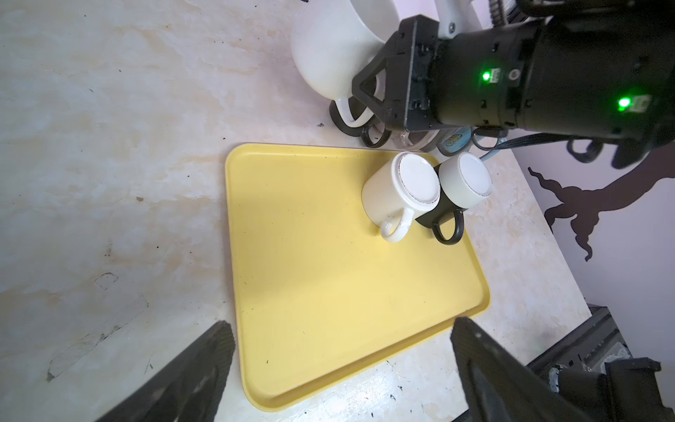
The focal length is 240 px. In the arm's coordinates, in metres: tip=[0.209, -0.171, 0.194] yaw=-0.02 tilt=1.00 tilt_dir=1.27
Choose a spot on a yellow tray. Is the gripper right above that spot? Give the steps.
Yellow tray: pixel (341, 296)
Spot straight below the gripper: (266, 334)
Error right in the picture ≈ 0.083 m
Error up in the picture ≈ 0.038 m
Picture right, in the arm's axes = (cos(yaw), sin(yaw)) = (cos(-0.02), sin(-0.02)) = (1.000, -0.020)
Picture up, in the arm's axes = (-sin(yaw), cos(yaw)) = (0.020, 1.000)
Move = error right × picture right + error up × picture up = 0.083 × (1.000, -0.020) + 0.038 × (0.020, 1.000) = (0.084, 0.036) m
Target = tip + move = (0.209, -0.171) + (0.084, 0.036) = (0.293, -0.135) m
Length of the move = √(0.084² + 0.036²) = 0.091 m
Lined up (within 0.02 m)? 0.091 ≥ 0.02, so no
